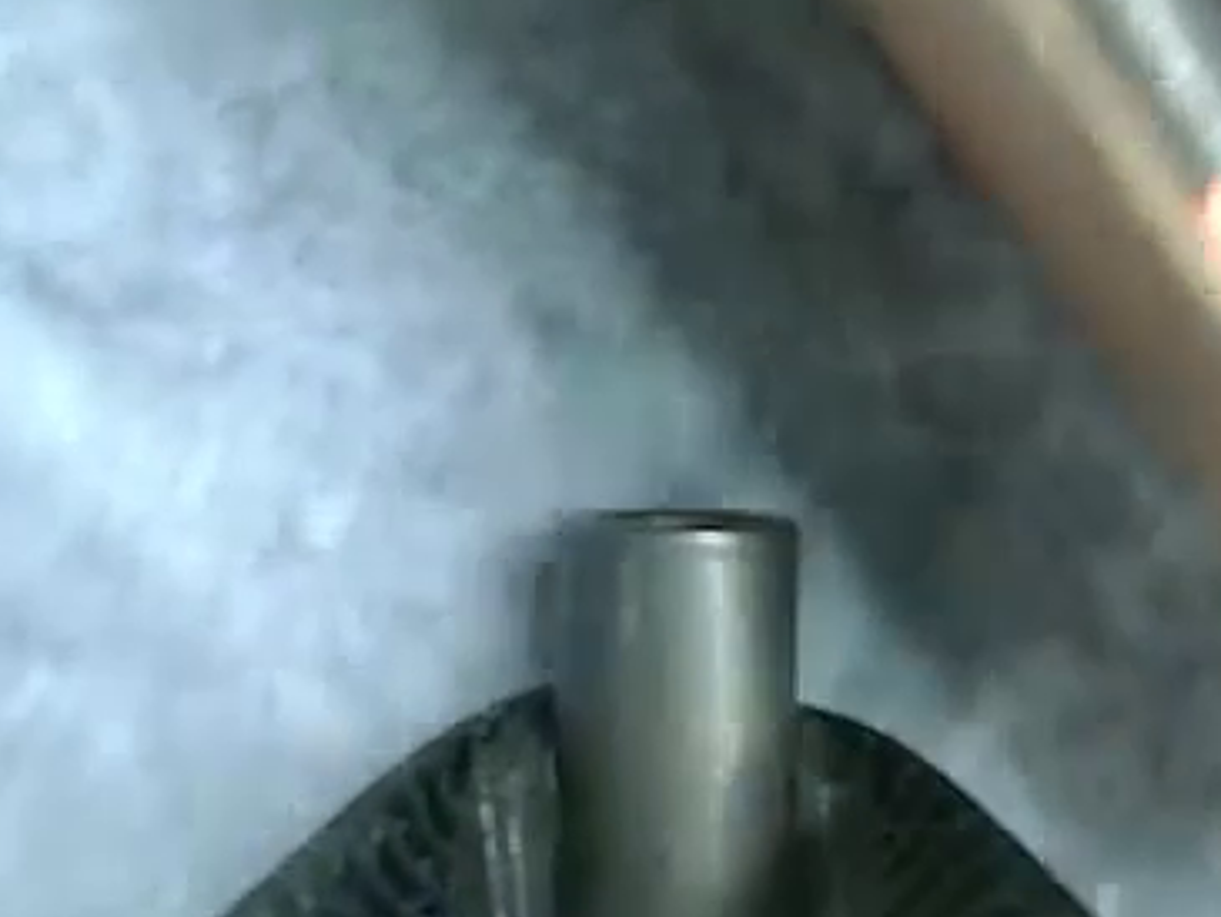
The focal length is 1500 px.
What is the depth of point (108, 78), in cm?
11.3
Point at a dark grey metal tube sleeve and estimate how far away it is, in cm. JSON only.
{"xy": [674, 664], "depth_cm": 10.5}
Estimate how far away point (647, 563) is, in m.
0.105
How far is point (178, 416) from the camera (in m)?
0.118
